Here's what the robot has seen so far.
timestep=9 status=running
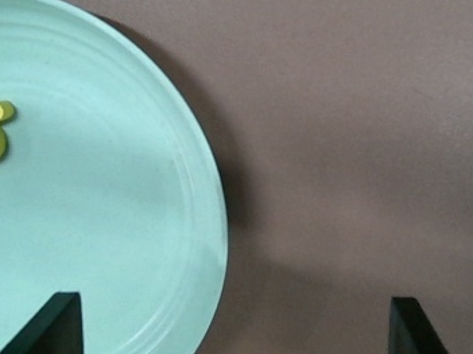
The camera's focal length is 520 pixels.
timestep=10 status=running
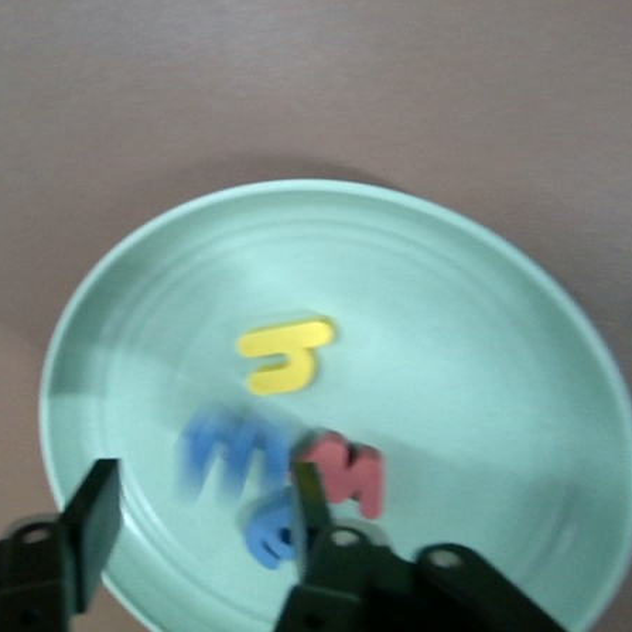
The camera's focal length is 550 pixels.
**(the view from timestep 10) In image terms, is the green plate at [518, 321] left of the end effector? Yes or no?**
No

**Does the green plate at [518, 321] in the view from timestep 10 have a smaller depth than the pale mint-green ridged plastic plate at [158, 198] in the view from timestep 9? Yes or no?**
Yes

